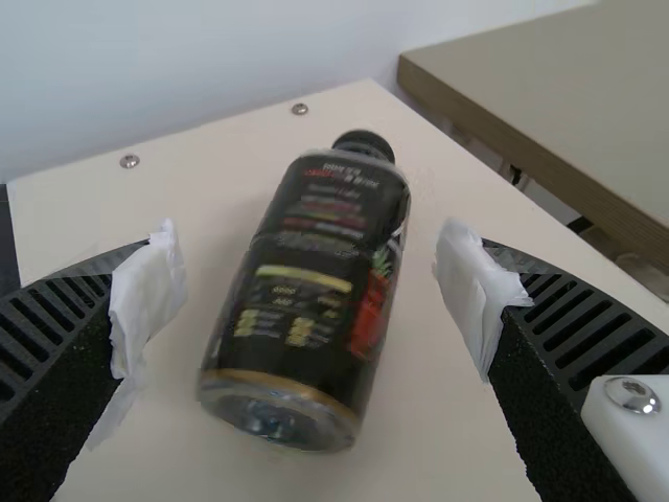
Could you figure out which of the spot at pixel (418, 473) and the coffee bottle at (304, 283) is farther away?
the spot at pixel (418, 473)
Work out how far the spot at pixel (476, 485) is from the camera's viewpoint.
6 inches
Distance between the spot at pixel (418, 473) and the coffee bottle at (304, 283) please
4 inches
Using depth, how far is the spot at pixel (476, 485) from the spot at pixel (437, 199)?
7 inches
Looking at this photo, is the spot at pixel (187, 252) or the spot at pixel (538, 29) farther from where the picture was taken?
the spot at pixel (538, 29)
